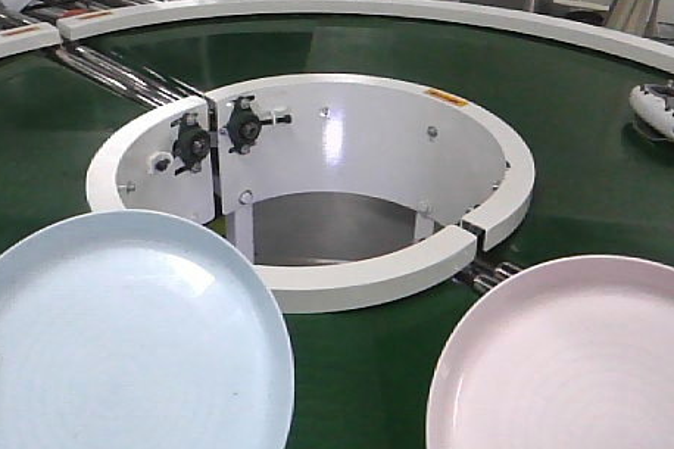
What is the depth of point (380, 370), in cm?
71.8
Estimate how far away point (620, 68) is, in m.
1.500
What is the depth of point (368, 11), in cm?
175.4
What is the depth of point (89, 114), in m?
1.257
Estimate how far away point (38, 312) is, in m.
0.397
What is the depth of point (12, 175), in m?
1.065
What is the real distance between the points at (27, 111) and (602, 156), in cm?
97.2
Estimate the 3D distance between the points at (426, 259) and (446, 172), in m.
0.443
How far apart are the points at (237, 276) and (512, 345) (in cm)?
15.6
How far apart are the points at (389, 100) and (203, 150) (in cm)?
33.5
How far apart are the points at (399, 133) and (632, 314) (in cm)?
90.8
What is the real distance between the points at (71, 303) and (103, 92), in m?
0.985
